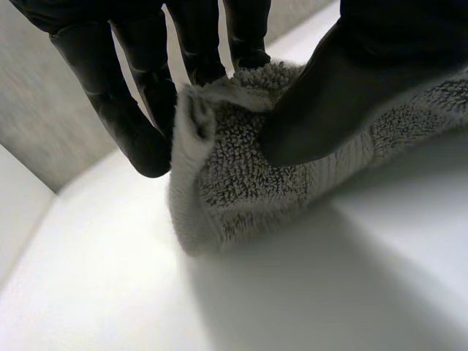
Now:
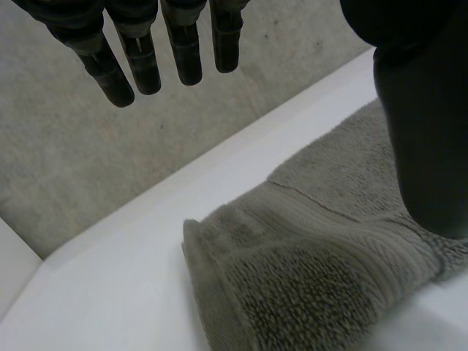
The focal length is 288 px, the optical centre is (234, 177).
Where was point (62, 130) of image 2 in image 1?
[60, 66]
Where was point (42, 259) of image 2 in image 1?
[54, 192]
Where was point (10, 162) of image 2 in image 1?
[12, 99]
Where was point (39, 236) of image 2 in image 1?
[50, 172]
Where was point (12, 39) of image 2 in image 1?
out of view
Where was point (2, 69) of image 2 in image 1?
out of view
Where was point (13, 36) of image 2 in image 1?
out of view
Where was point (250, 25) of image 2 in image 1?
out of view
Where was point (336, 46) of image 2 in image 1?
out of view
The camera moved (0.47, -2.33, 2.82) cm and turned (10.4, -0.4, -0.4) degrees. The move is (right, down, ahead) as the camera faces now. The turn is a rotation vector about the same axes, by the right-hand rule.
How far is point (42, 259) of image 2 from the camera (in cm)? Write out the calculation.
In image 1: (54, 192)
Lens distortion: small
Without the rotation = (54, 192) rotated by (-10.4, 0.4, 0.4) degrees = (52, 244)
Disparity in y = 244 - 259 = -15 px
Pixels from centre = 244 - 177 = 67 px
Depth = (focal length * move down - pixels from centre * move ahead) / disparity = (288 * (-2.33) - 67 * 2.82) / (-15) = (-671.04 - 188.94) / (-15) = -859.98 / (-15) = 57.3 cm
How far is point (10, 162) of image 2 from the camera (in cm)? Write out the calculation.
In image 1: (12, 99)
Lens distortion: small
Without the rotation = (12, 99) rotated by (-10.4, 0.4, 0.4) degrees = (23, 152)
Disparity in x = 23 - 10 = 13 px
Pixels from centre = 23 - 234 = -211 px
Depth = (focal length * move right - pixels from centre * move ahead) / disparity = (288 * 0.47 - (-211) * 2.82) / 13 = (135.36 - (-595.02)) / 13 = 730.38 / 13 = 56.2 cm
